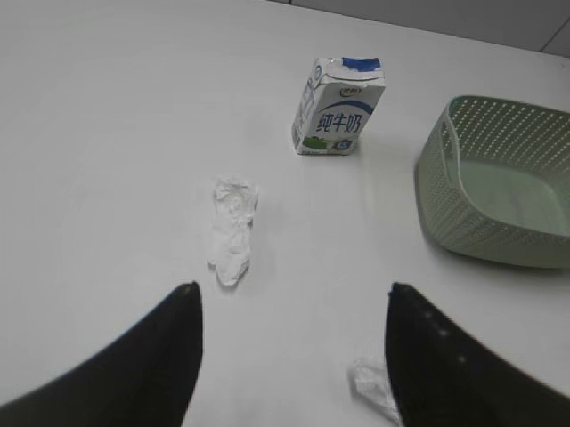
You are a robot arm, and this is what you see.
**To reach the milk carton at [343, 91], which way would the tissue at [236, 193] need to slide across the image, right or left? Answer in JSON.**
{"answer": "right"}

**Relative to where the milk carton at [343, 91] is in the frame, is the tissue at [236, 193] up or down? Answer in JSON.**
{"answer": "down"}

